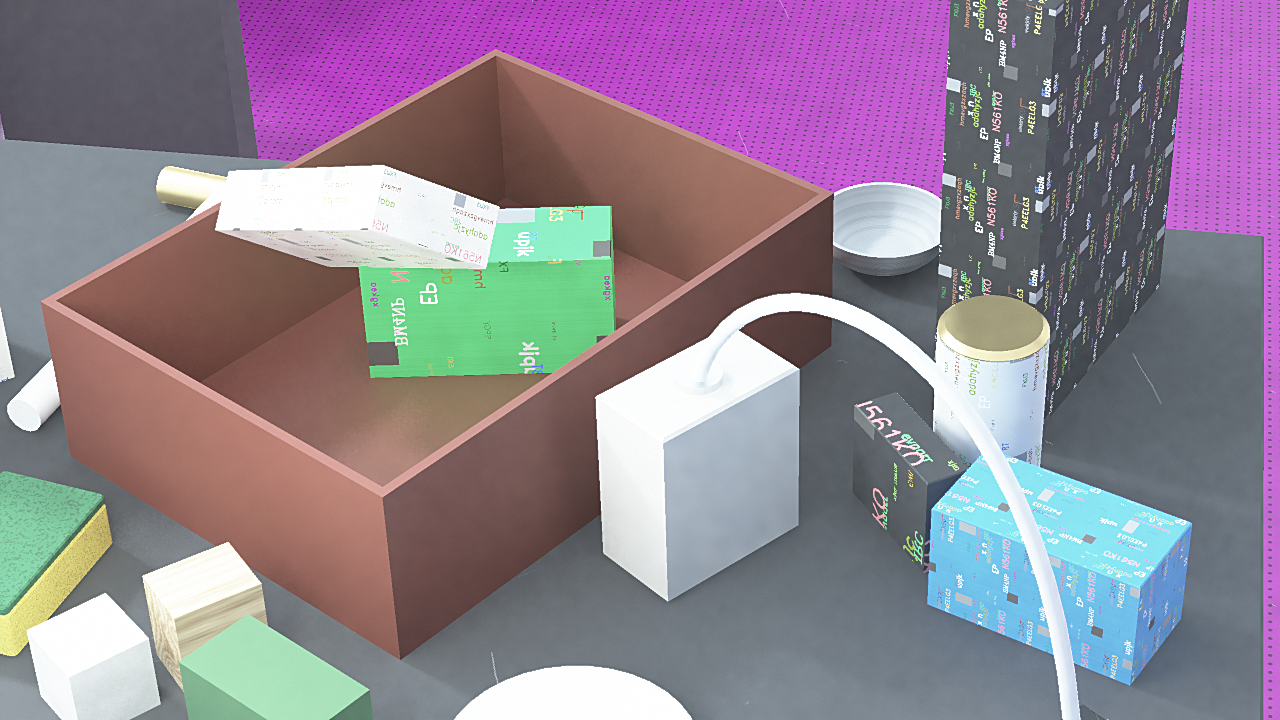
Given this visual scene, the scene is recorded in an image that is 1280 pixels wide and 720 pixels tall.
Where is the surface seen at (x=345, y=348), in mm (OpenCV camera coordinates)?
(-197, -8, 1773)

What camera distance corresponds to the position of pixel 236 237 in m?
1.72

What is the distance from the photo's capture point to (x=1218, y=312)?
5.846 feet

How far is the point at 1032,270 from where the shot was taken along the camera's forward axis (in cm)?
159.2

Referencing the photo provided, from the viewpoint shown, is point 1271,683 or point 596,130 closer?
point 596,130

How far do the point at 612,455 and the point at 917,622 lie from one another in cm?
20.2

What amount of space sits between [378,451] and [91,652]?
0.28 m

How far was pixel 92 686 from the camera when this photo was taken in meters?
1.46

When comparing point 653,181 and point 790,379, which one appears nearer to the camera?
point 790,379

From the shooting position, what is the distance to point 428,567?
151.3 cm

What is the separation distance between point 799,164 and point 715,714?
2.01 metres

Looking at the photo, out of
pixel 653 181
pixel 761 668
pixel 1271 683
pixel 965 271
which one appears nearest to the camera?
pixel 761 668

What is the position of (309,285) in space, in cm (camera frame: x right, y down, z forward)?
(-22.3, -5.0, 179.3)

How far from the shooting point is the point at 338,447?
5.529 feet

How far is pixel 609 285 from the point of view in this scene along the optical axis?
1.70 m

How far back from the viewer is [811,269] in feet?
5.60

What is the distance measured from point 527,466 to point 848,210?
41.5 cm
